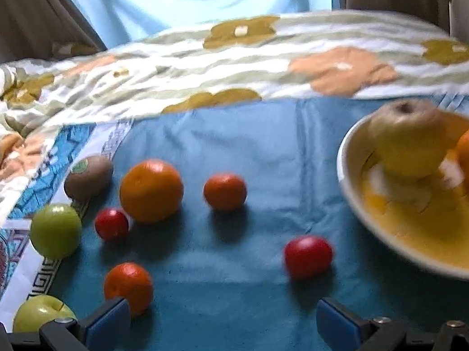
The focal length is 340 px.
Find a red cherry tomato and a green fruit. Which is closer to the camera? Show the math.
Red cherry tomato: pixel (307, 255), depth ≈ 22.4 cm
Green fruit: pixel (54, 235), depth ≈ 27.9 cm
Depths: 22.4 < 27.9
Closer to the camera: red cherry tomato
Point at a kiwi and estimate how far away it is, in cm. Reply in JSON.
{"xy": [89, 176], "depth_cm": 33.2}
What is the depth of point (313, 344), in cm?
20.5
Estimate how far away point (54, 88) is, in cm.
107.7
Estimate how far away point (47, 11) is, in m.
1.304
